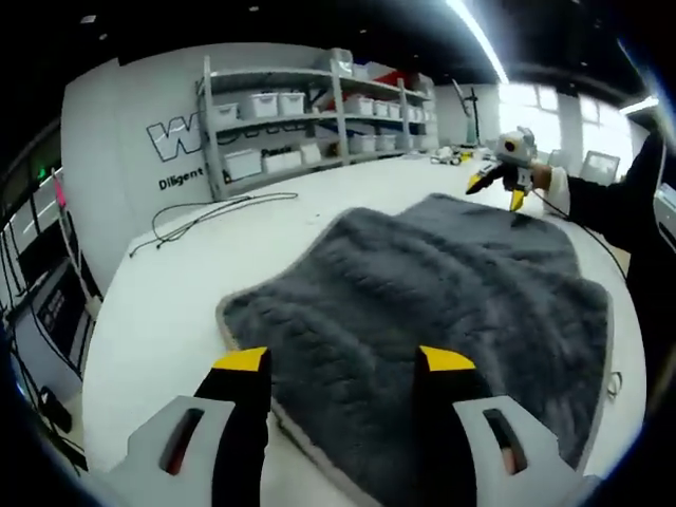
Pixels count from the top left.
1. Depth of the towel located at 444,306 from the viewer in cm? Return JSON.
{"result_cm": 16.1}
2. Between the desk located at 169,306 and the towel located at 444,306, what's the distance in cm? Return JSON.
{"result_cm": 31.3}
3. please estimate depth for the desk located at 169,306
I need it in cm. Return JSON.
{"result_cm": 22.2}
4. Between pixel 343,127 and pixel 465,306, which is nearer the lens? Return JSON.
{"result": "pixel 465,306"}
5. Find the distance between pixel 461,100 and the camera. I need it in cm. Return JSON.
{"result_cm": 151.7}
